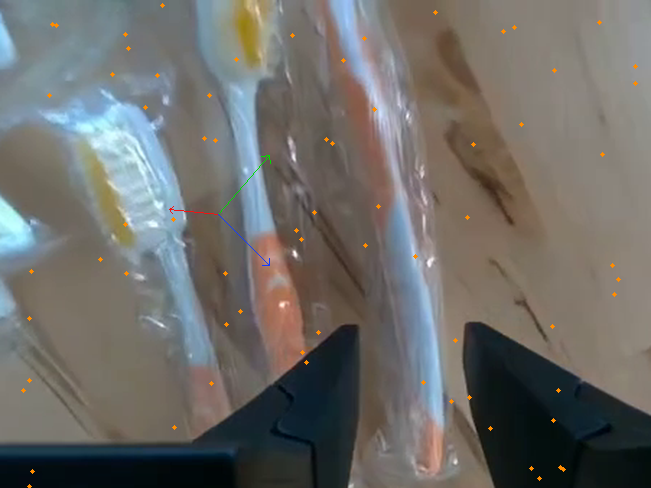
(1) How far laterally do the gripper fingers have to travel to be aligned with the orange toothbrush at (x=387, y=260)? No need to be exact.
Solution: The left/right displacement of the orange toothbrush at (x=387, y=260) relative to the tool tip is 7 millimetres to the left.
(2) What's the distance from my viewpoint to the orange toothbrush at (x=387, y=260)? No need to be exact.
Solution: Seen from the camera, the orange toothbrush at (x=387, y=260) lies at a depth of 119 millimetres.
